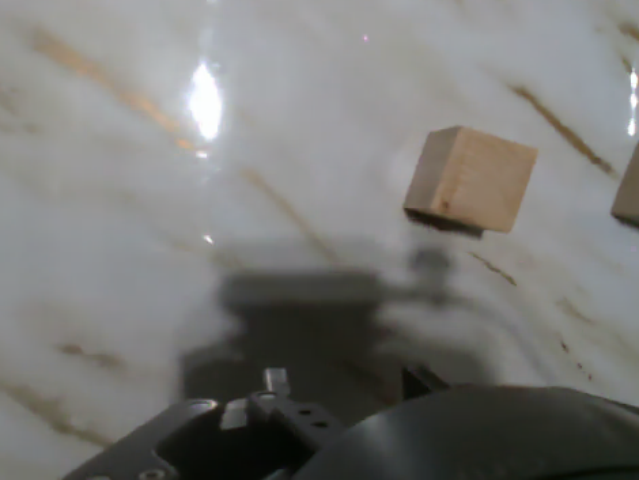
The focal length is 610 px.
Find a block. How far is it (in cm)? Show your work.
Location: (473, 169)
Endpoints: (419, 163), (522, 195)
Span in the image = sqrt((522 - 419)^2 + (195 - 163)^2) = 108 px
True span ≈ 6.1 cm
Distance = focal length * true span / span in the image = 610 * 6.1 / 108 = 34.5 cm
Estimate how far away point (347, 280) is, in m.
0.39
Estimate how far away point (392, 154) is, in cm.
38.8
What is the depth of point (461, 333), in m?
0.40
